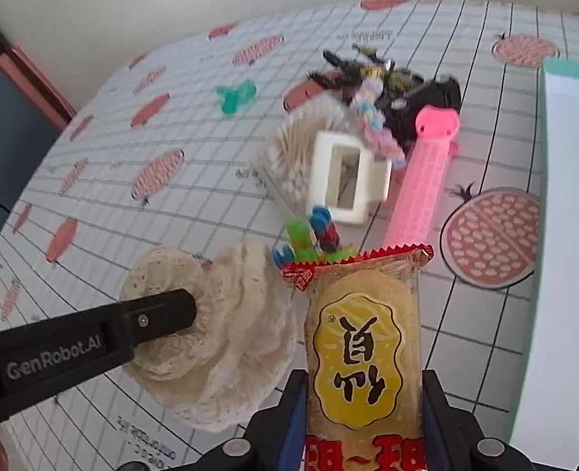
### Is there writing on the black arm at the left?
Yes, there is.

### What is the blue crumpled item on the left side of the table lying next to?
The crumpled item on the left is cream-coloured, not blue, and it lies beside the packet and the black gripper.

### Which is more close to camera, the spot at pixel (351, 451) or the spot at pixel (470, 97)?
That's the spot at pixel (351, 451).

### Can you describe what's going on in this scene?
A black gripper is at a packet with a red crinkled edge and a yellow label, above a table covering with a grid and round reddish patterns. Behind the packet is a loose group of small items, including a bright pink object, a white plastic piece and some dark items. A crumpled cream-coloured item lies to the left, and a white surface runs along the right edge.

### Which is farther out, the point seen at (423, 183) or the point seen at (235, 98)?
The point seen at (235, 98) is further.

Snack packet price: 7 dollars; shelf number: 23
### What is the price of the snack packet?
The snack packet costs 7 dollars.

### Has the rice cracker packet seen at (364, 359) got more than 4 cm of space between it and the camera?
Yep.

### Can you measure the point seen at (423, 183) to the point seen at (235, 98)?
Around 24.8 cm.

